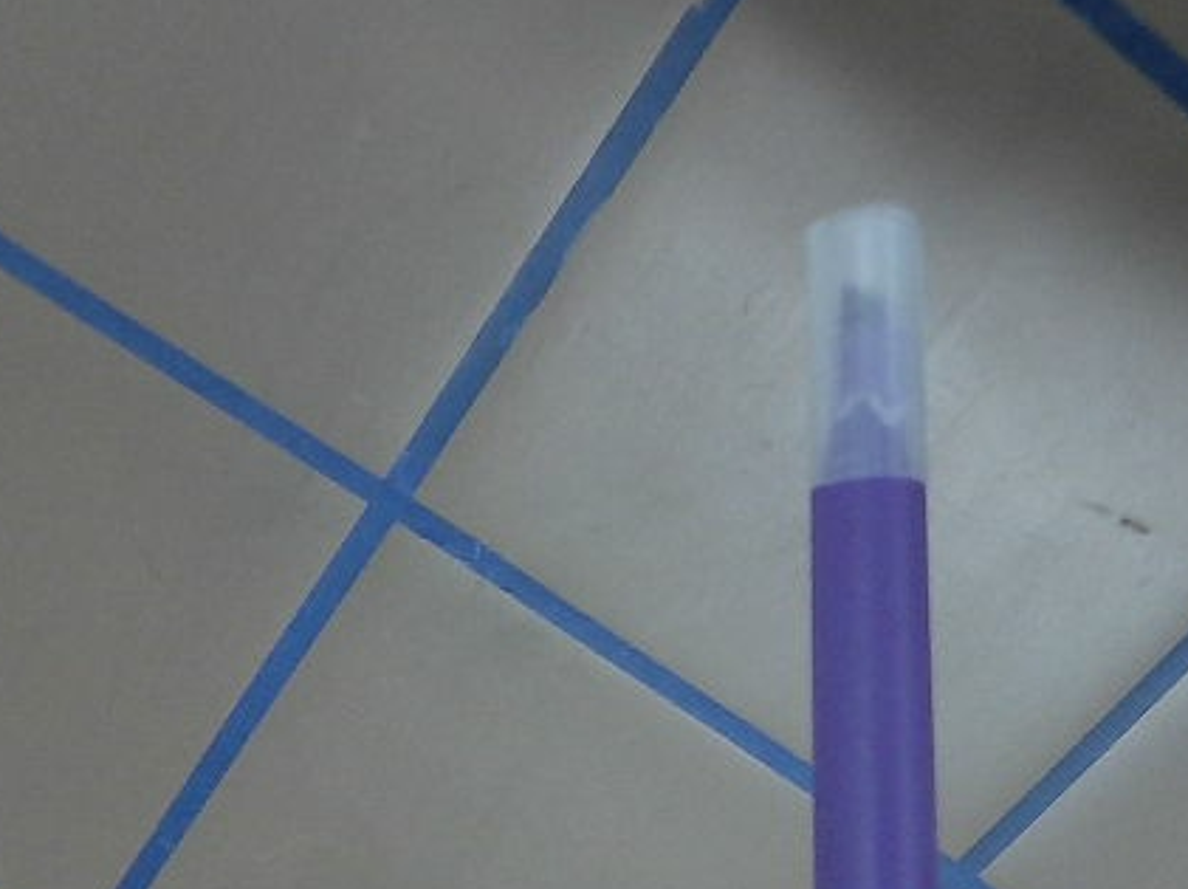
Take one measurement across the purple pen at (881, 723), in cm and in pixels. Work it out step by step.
Physical size ≈ 1.5 cm
Endpoints: (815, 725), (930, 723)
Apparent size = √((930 - 815)² + (725 - 723)²) = 115 px
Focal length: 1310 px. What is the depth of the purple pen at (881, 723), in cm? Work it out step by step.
Depth = focal length · physical size / apparent size = 1310 · 1.5 / 115 = 17.1 cm
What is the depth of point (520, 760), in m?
0.459
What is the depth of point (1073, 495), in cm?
40.9
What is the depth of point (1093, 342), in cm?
38.8
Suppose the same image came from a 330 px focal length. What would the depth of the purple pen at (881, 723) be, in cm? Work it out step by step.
Depth = focal length · physical size / apparent size = 330 · 1.5 / 115 = 4.3 cm
